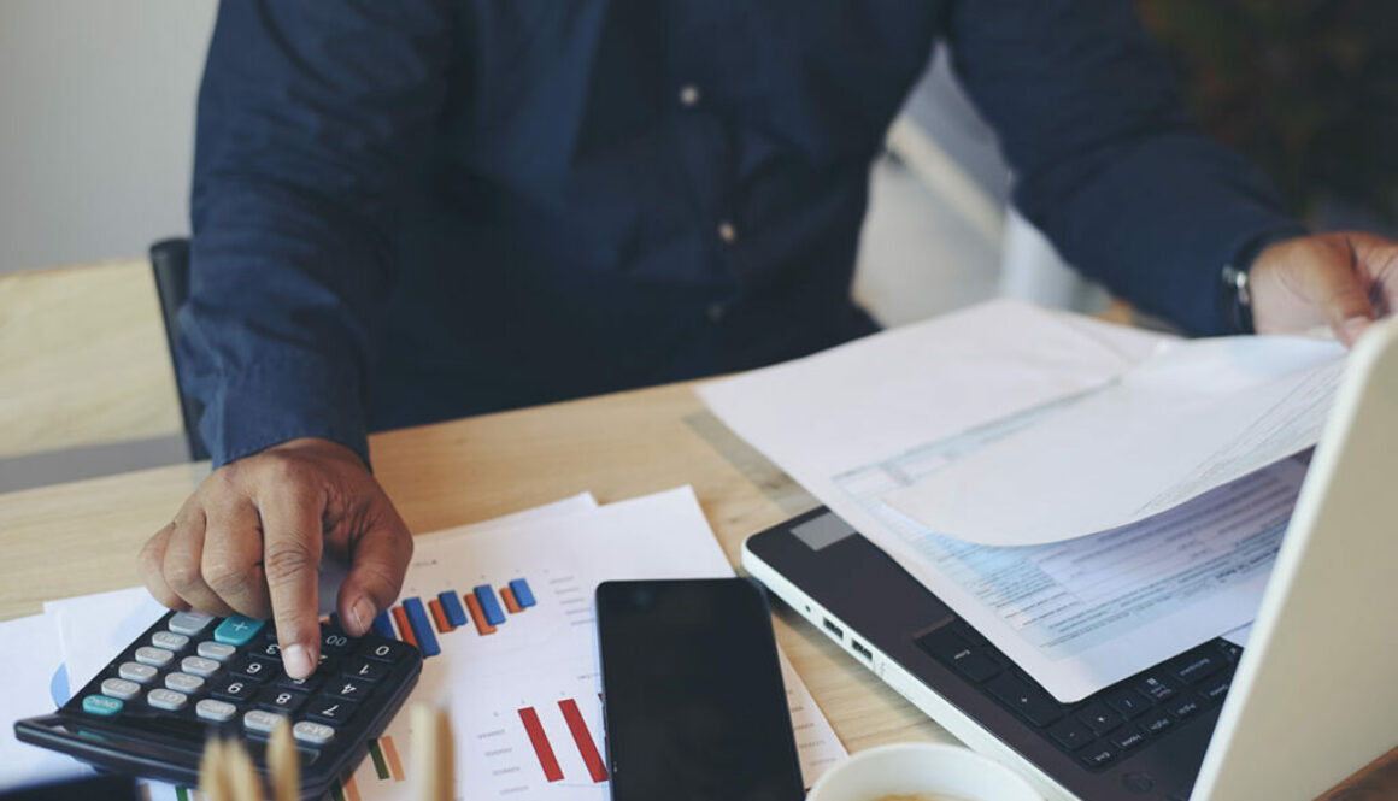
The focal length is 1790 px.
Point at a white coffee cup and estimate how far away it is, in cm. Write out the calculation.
Pixel: (920, 776)
Endpoints: (822, 776), (1043, 799)
Size in the image = sqrt((1043 - 822)^2 + (799 - 776)^2) = 222 px
True size: about 8.2 cm
Distance = focal length * true size / size in the image = 1790 * 8.2 / 222 = 66.1 cm
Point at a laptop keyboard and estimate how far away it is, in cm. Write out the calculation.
Pixel: (1099, 711)
Endpoints: (917, 643), (1222, 702)
Size in the image = sqrt((1222 - 917)^2 + (702 - 643)^2) = 311 px
True size: about 12.7 cm
Distance = focal length * true size / size in the image = 1790 * 12.7 / 311 = 73.1 cm
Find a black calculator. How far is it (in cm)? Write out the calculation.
Pixel: (229, 699)
Endpoints: (15, 724), (417, 679)
Size in the image = sqrt((417 - 15)^2 + (724 - 679)^2) = 405 px
True size: about 16.2 cm
Distance = focal length * true size / size in the image = 1790 * 16.2 / 405 = 71.6 cm
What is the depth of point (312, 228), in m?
0.940
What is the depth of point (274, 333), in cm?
88.6
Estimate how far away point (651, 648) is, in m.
0.758
